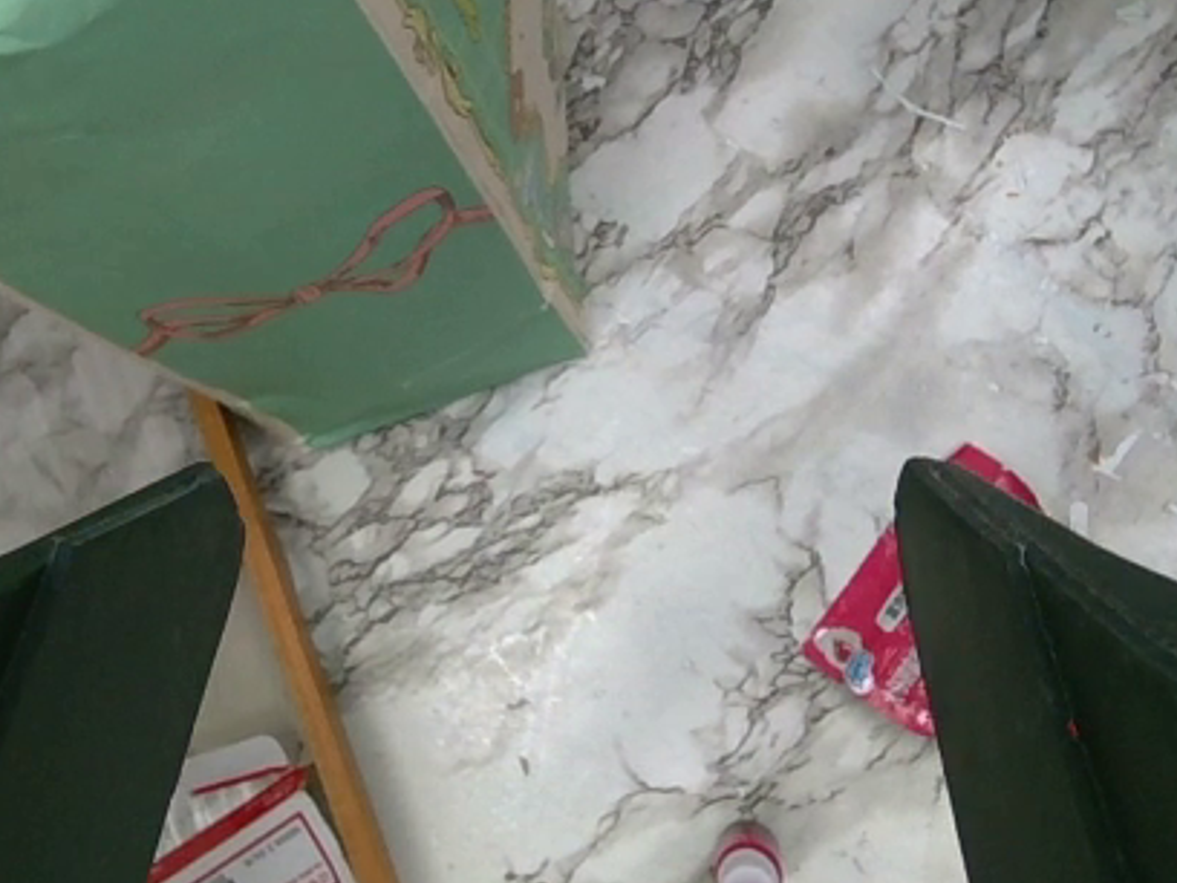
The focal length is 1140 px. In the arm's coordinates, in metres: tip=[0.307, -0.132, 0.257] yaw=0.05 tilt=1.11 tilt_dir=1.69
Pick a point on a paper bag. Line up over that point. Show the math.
Paper bag: pixel (177, 131)
Spot straight below the gripper: (689, 560)
Gap right in the picture ≈ -0.081 m
Gap up in the picture ≈ 0.073 m
Picture right, in the arm's axes = (cos(yaw), sin(yaw)) = (cos(0.05), sin(0.05)) = (0.999, 0.050)
Picture up, in the arm's axes = (-sin(yaw), cos(yaw)) = (-0.050, 0.999)
Move = gap right × picture right + gap up × picture up = -0.081 × (0.999, 0.050) + 0.073 × (-0.050, 0.999) = (-0.085, 0.069) m
Target = tip + move = (0.307, -0.132) + (-0.085, 0.069) = (0.222, -0.063) m
Distance to move = √((-0.085)² + 0.069²) = 0.109 m
Already lined up (within 0.02 m)? 0.109 ≥ 0.02, so no
